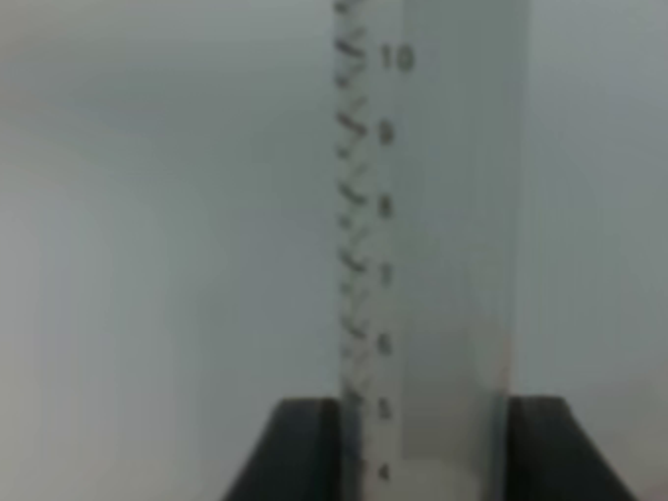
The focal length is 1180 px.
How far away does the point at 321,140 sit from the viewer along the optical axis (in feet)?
1.782

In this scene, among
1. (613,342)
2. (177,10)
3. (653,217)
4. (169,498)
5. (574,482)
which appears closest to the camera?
(574,482)

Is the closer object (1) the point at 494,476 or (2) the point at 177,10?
(1) the point at 494,476

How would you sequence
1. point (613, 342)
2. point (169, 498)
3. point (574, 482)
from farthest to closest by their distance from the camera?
point (613, 342) → point (169, 498) → point (574, 482)

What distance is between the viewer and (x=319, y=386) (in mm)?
427

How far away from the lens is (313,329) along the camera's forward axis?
17.70 inches

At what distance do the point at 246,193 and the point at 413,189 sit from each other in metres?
0.416

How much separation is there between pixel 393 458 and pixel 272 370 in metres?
0.330

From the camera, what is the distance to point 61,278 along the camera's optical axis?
1.533ft

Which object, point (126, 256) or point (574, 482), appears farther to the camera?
point (126, 256)

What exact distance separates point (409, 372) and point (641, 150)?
46.7 cm

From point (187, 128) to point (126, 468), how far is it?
7.72 inches

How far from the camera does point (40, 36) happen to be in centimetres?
60.4

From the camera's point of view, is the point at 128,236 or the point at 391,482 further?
the point at 128,236

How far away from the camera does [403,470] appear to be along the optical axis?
0.105 m

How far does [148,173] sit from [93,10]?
0.493 feet

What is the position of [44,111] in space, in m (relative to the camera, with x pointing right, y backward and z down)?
(-0.135, -0.554, -0.065)

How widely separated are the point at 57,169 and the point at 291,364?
0.508 feet

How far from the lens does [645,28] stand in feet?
2.074

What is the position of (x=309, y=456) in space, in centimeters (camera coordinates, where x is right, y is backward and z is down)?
(-0.2, -10.2, 1.7)

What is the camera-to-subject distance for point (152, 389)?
42.4 centimetres

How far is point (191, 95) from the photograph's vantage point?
0.568 meters

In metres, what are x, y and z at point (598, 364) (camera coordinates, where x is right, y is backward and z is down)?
(0.098, -0.439, 0.042)
